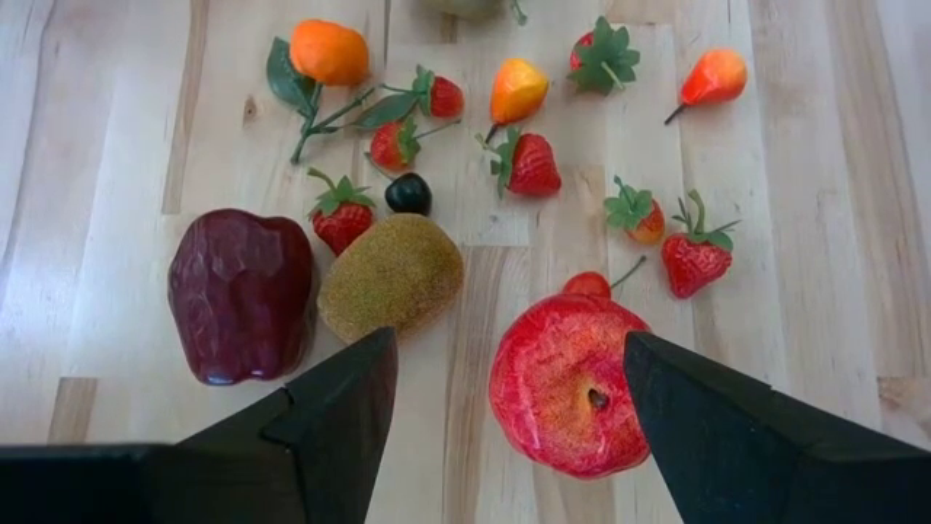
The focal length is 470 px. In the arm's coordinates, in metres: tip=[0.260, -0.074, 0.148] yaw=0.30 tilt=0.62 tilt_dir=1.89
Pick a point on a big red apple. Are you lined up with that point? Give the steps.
Big red apple: pixel (566, 386)
Where the gripper would land, going straight down: (498, 371)
Error right in the picture ≈ 0.026 m
Error up in the picture ≈ -0.006 m
Picture right, in the arm's axes = (cos(yaw), sin(yaw)) = (cos(0.30), sin(0.30)) = (0.955, 0.296)
Picture up, in the arm's axes = (-sin(yaw), cos(yaw)) = (-0.296, 0.955)
Move = error right · picture right + error up · picture up = 0.026 · (0.955, 0.296) + (-0.006) · (-0.296, 0.955) = (0.027, 0.002) m
New position = tip + move = (0.260, -0.074) + (0.027, 0.002) = (0.287, -0.072) m
Length of the move = √(0.027² + 0.002²) = 0.027 m
Lined up (within 0.02 m)? 0.027 ≥ 0.02, so no
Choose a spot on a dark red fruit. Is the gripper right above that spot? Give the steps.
Dark red fruit: pixel (239, 291)
Where the gripper would land, going straight down: (498, 371)
Error right in the picture ≈ -0.114 m
Error up in the picture ≈ 0.035 m
Picture right, in the arm's axes = (cos(yaw), sin(yaw)) = (cos(0.30), sin(0.30)) = (0.955, 0.296)
Picture up, in the arm's axes = (-sin(yaw), cos(yaw)) = (-0.296, 0.955)
Move = error right · picture right + error up · picture up = -0.114 · (0.955, 0.296) + 0.035 · (-0.296, 0.955) = (-0.119, 0.000) m
New position = tip + move = (0.260, -0.074) + (-0.119, 0.000) = (0.141, -0.074) m
Length of the move = √((-0.119)² + 0.000²) = 0.119 m
Lined up (within 0.02 m)? 0.119 ≥ 0.02, so no
